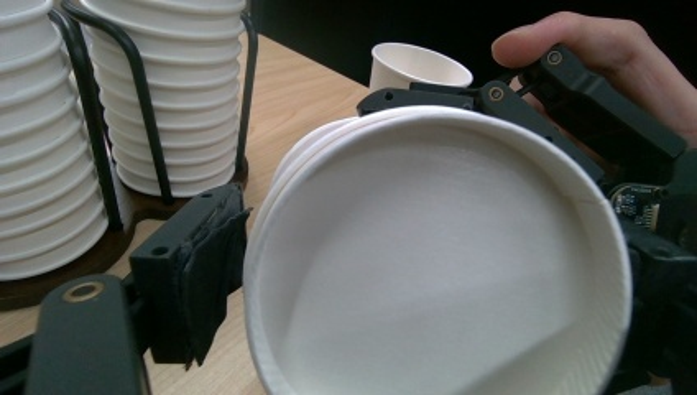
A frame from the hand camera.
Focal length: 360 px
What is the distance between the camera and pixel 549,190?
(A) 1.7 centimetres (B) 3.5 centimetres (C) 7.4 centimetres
(C) 7.4 centimetres
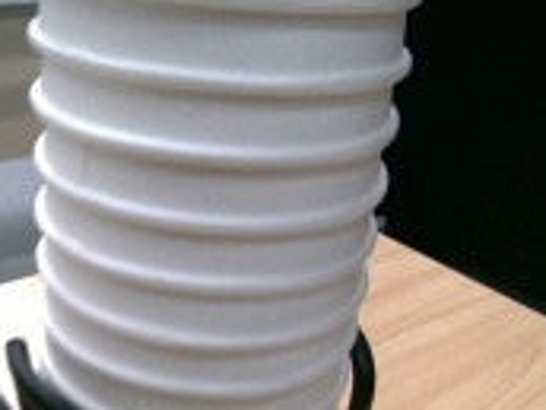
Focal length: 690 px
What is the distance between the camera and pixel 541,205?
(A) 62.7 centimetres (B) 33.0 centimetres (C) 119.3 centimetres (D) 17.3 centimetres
(C) 119.3 centimetres
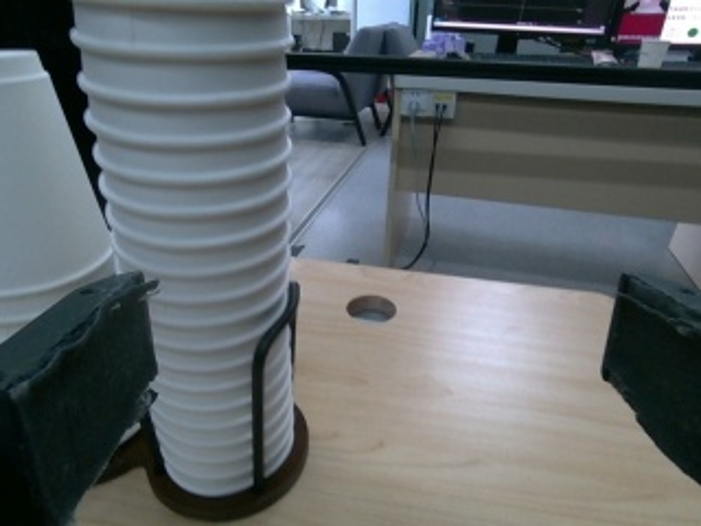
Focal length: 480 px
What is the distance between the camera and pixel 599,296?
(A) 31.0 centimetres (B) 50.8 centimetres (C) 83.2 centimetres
(B) 50.8 centimetres
